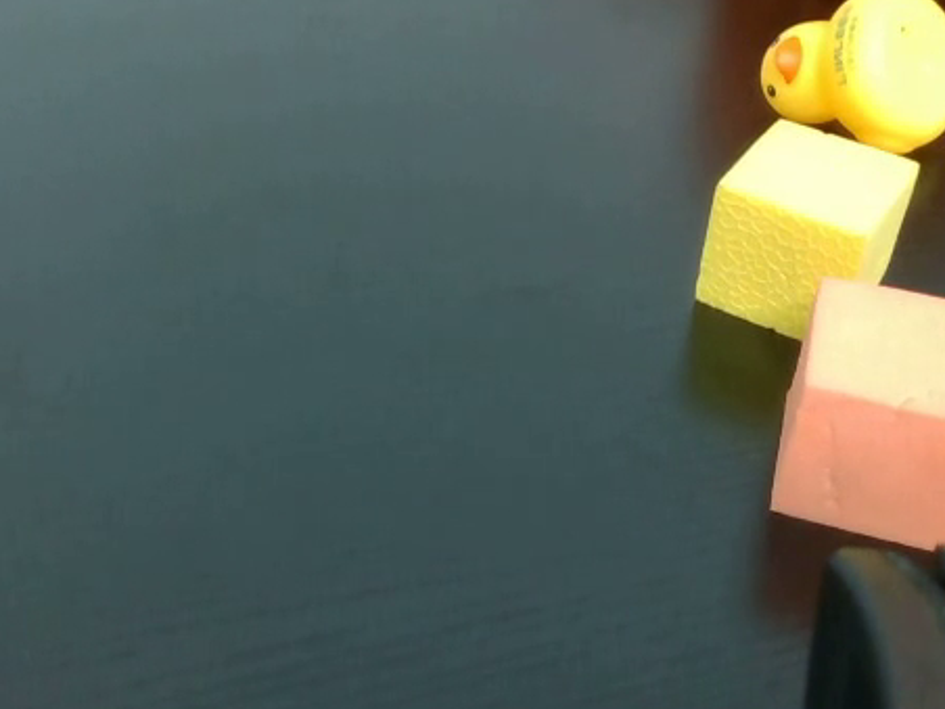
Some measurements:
The yellow cube @ (x=805, y=222) is approximately 0.04 meters in width.
Of the yellow cube @ (x=805, y=222) and the orange cube @ (x=889, y=410), the camera is farther from the yellow cube.
